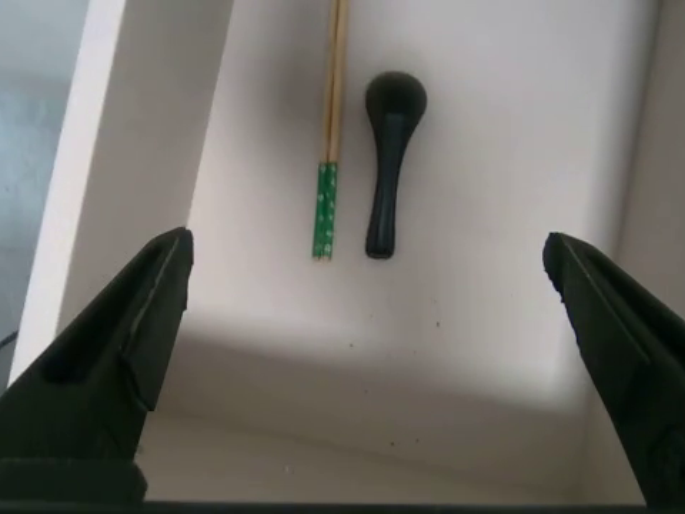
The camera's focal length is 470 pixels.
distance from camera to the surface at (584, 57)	36.4 cm
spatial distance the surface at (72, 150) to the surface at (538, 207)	32.3 cm
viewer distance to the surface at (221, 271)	37.1 cm
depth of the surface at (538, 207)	37.1 cm
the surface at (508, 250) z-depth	37.2 cm
